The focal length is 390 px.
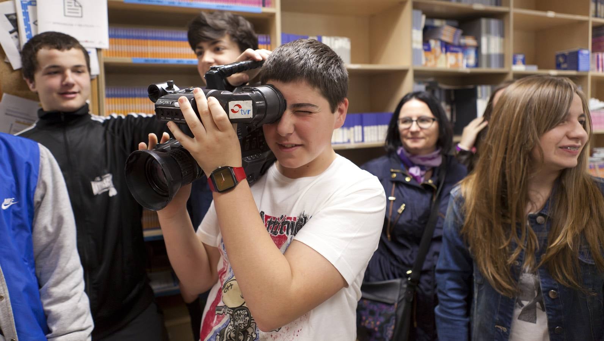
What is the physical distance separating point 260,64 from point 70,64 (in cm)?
97

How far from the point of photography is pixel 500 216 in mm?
1176

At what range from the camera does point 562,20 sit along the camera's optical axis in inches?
133

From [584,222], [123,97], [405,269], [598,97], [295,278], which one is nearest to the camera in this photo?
[295,278]

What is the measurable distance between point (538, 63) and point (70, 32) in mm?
3958

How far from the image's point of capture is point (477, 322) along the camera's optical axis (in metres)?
1.19

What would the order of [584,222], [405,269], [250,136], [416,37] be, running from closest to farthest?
[250,136], [584,222], [405,269], [416,37]

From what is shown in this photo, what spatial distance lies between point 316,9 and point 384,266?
1.97m

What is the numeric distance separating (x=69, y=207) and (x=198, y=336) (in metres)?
0.84

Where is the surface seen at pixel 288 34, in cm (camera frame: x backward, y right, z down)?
(-265, -9, -93)

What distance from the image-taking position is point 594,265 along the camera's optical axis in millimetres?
1064

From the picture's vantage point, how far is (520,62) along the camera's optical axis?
3.31 metres

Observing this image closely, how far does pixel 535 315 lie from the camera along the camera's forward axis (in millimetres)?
1104

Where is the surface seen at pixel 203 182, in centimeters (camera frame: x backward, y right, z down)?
(-163, -41, 5)

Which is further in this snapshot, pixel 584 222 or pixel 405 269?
pixel 405 269

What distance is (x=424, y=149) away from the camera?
6.86ft

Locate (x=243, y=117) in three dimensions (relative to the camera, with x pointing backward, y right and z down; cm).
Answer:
(-71, -11, -10)

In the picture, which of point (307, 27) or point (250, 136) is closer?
point (250, 136)

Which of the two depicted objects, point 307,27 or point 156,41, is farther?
point 307,27

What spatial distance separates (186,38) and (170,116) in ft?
5.79

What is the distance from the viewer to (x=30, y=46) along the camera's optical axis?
1.54 m

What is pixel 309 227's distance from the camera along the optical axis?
77 cm

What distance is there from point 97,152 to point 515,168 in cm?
152
